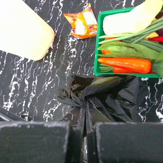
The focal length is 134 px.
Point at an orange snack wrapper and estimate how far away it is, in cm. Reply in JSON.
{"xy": [83, 23], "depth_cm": 53.9}
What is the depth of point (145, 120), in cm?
45.9
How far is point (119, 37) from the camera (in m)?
0.440
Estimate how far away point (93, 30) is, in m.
0.542
